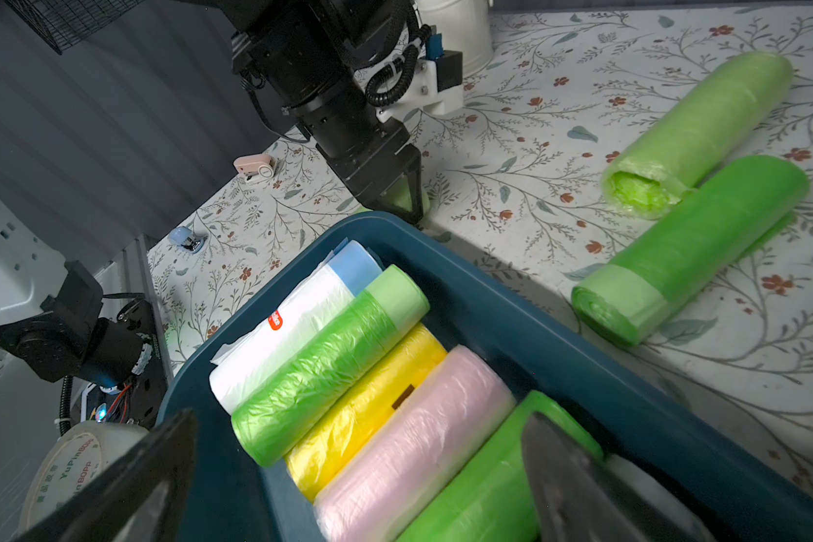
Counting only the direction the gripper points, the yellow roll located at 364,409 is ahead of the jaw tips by 3.5 inches.
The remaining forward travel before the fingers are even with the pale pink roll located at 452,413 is 2.6 inches.
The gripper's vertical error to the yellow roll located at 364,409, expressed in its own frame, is 4.0 inches down.
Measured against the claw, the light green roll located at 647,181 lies right.
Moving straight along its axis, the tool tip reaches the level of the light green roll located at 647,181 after 7.1 inches.
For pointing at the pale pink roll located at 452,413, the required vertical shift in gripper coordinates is down.
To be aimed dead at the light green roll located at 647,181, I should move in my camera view up.
